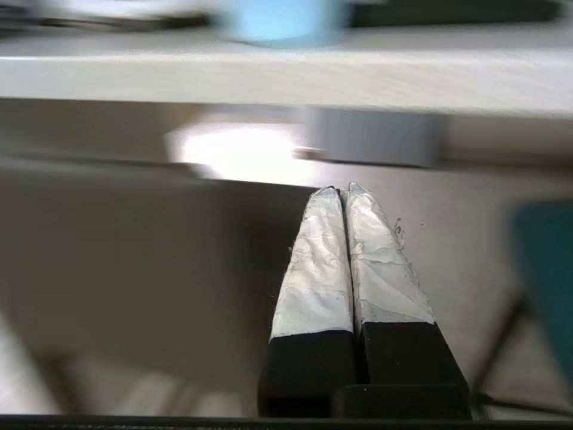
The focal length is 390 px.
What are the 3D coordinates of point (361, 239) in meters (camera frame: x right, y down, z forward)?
(0.021, 0.006, 0.104)

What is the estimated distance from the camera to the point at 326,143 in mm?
2173

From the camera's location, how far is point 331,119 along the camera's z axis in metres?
2.085

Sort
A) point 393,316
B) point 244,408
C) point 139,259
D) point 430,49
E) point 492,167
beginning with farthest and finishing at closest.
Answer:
point 492,167 > point 244,408 > point 139,259 > point 430,49 > point 393,316

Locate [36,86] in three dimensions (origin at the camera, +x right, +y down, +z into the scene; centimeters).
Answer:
(-23.5, -12.1, 37.7)

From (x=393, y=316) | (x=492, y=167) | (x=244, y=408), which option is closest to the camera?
(x=393, y=316)

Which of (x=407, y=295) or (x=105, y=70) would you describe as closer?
(x=407, y=295)

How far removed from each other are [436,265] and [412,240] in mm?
174

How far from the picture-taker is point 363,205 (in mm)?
116

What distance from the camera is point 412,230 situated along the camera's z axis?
159.7 cm

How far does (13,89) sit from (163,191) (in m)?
0.241

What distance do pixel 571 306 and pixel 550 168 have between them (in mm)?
1947

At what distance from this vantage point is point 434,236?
5.081 ft

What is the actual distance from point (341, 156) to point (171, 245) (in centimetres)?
196.2

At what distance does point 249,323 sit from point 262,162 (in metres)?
2.040

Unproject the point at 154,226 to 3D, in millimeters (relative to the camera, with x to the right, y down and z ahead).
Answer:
(-94, 8, 285)

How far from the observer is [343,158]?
2182mm

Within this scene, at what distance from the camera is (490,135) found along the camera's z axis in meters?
1.963

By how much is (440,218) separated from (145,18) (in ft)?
4.787

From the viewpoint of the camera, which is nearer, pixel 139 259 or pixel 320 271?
pixel 320 271

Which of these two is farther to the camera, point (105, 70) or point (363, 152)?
point (363, 152)

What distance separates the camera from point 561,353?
0.367m

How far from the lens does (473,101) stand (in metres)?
0.260
